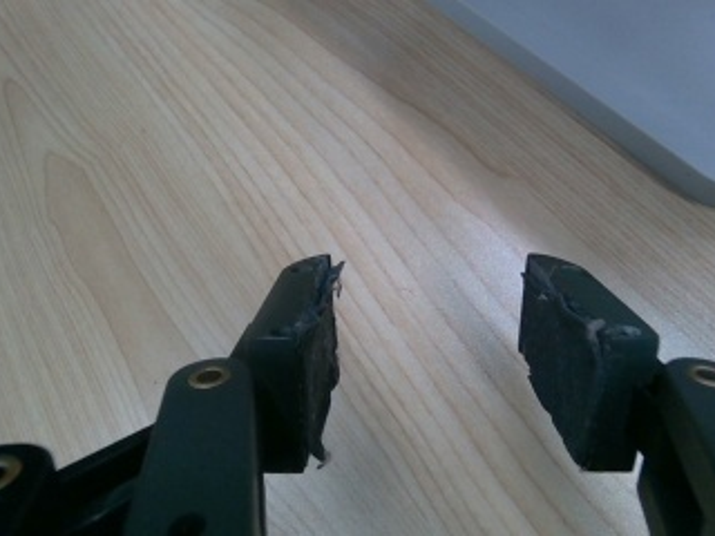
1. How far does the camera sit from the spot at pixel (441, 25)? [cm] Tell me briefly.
It's roughly 18.1cm from the lens.
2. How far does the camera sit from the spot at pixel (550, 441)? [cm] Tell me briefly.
It's roughly 12.7cm from the lens.
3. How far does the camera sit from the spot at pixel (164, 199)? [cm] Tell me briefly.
It's roughly 19.4cm from the lens.
